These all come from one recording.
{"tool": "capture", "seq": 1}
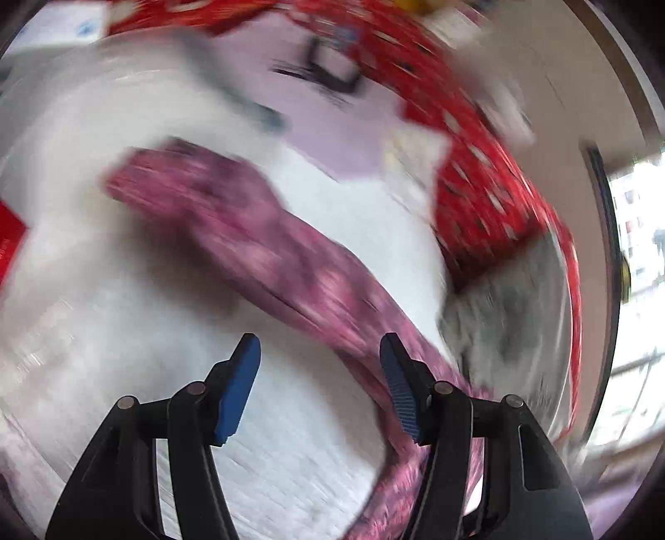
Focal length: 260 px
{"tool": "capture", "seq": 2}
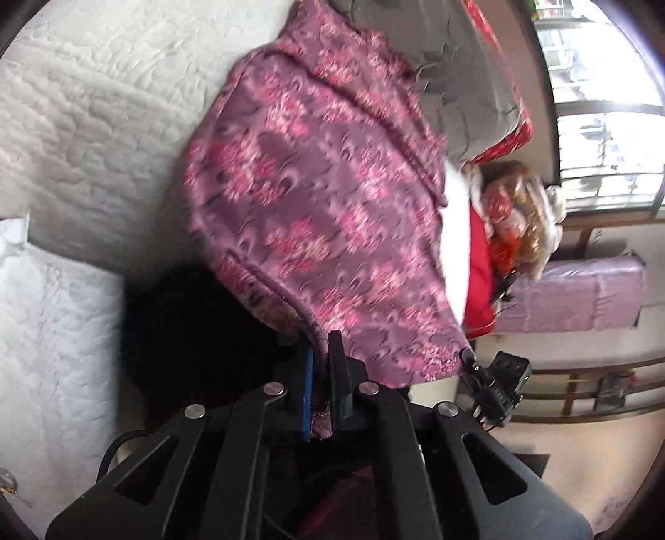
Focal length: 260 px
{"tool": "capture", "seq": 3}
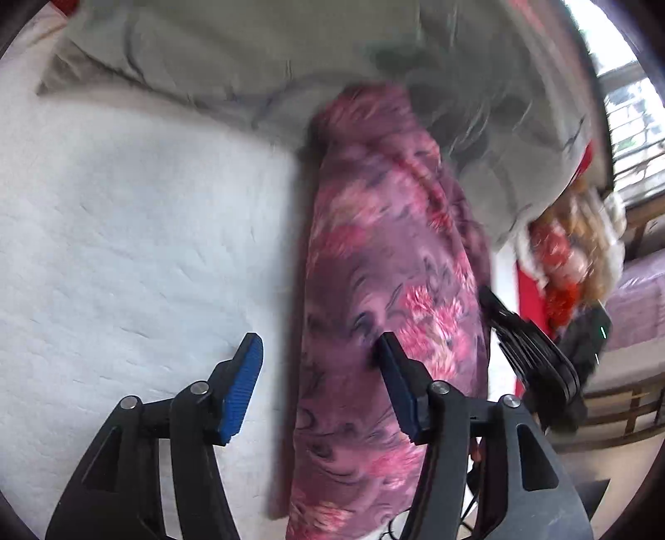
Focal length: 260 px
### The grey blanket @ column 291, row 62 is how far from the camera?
13.0 centimeters

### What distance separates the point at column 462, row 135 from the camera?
19.1 centimeters

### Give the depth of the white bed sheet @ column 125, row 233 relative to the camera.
10.6 centimeters

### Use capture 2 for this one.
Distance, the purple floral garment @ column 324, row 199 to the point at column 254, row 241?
7.7 centimeters

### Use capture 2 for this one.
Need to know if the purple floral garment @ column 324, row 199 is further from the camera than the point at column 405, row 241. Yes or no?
No

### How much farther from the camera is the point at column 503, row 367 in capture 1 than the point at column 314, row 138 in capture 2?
12.9 centimeters

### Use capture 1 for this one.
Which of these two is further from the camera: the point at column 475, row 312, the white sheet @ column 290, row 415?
The point at column 475, row 312

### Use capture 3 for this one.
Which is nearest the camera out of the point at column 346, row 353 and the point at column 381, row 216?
The point at column 346, row 353

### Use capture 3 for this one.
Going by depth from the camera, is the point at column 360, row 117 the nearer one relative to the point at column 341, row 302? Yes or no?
No

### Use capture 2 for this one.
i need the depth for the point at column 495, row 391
26.9 centimeters

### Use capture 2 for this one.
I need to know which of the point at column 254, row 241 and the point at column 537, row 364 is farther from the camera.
The point at column 537, row 364

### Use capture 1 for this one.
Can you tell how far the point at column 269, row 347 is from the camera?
16.1 centimeters

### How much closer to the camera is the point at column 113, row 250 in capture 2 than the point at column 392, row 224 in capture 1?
17.0 centimeters

